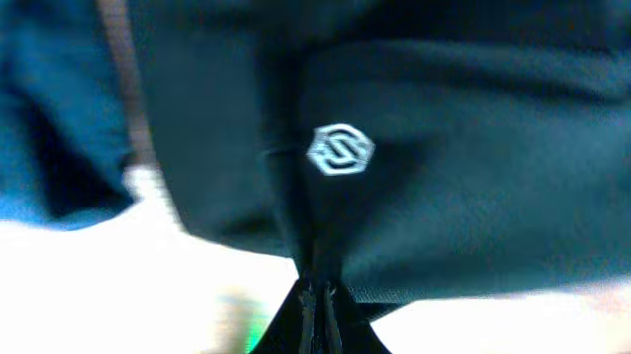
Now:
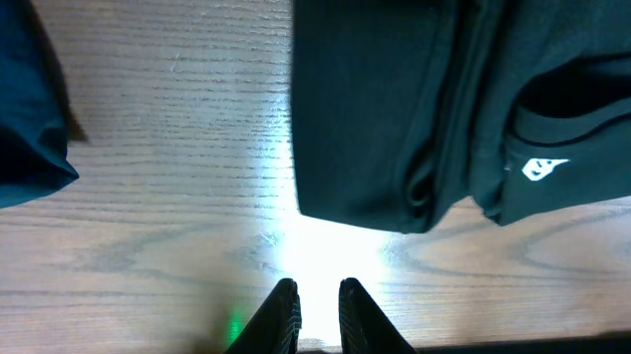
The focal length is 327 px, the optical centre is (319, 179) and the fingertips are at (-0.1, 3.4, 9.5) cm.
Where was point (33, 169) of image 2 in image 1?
[102, 193]
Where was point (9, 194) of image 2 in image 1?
[88, 215]
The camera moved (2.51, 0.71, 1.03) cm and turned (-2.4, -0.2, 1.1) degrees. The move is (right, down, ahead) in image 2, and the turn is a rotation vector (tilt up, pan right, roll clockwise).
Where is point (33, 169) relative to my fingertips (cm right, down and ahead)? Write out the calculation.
In image 1: (102, 193)
Lens distortion: small
Corrected for the turn = (102, 193) rotated by (2.4, 0.2, -1.1) degrees = (104, 183)
Parallax in x = 104 - 33 = 71 px
Pixels from centre = 104 - 319 = -215 px
Depth = (focal length · move right - pixels from centre · move ahead) / parallax = (327 · 2.51 - (-215) · 1.03) / 71 = (820.77 - (-221.45)) / 71 = 1042.22 / 71 = 14.7 cm
Right of the camera ≈ -13.1 cm
Down from the camera ≈ -0.4 cm
From the fingertips = (right, down, depth) - fingertips = (-13.1, -0.4, 14.7) - (-0.1, 3.4, 9.5) = (-13.0, -3.8, 5.2) cm
Would closing now pinch that exact spot? no
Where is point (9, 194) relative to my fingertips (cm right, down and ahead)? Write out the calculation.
In image 1: (88, 215)
Lens distortion: small
Corrected for the turn = (88, 215) rotated by (2.4, 0.2, -1.1) degrees = (91, 206)
Parallax in x = 91 - 9 = 82 px
Pixels from centre = 91 - 319 = -228 px
Depth = (focal length · move right - pixels from centre · move ahead) / parallax = (327 · 2.51 - (-228) · 1.03) / 82 = (820.77 - (-234.84)) / 82 = 1055.61 / 82 = 12.9 cm
Right of the camera ≈ -12.4 cm
Down from the camera ≈ 0.6 cm
From the fingertips = (right, down, depth) - fingertips = (-12.4, 0.6, 12.9) - (-0.1, 3.4, 9.5) = (-12.3, -2.8, 3.4) cm
Would closing now pinch that exact spot? no
